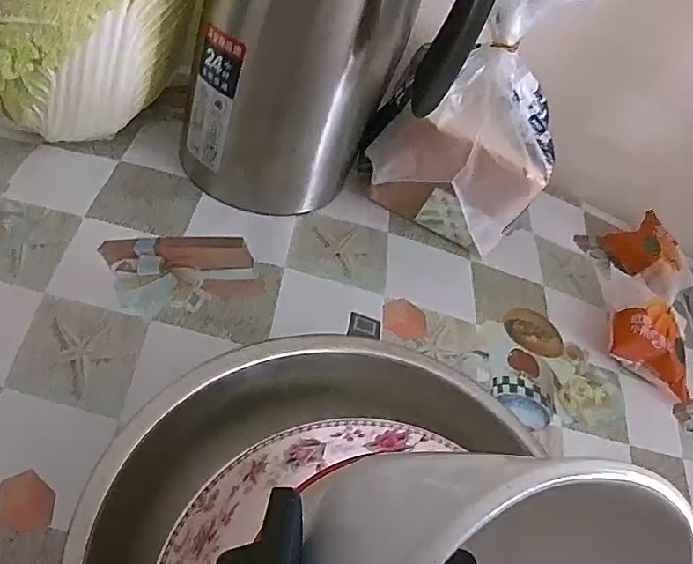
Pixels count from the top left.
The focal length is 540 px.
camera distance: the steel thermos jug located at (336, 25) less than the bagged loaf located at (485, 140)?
Yes.
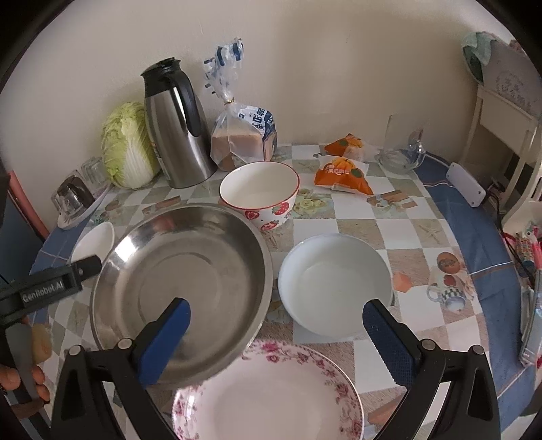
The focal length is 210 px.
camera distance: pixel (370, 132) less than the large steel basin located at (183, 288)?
No.
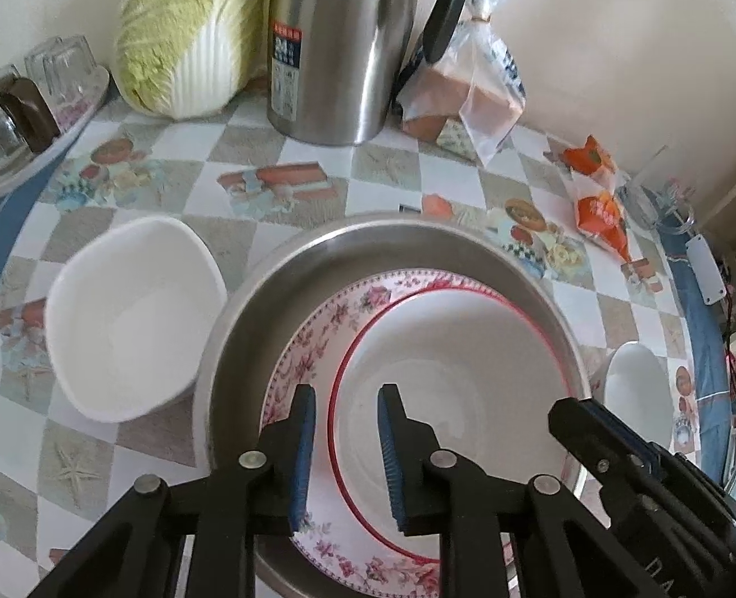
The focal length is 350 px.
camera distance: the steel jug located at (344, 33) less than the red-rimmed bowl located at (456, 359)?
No.
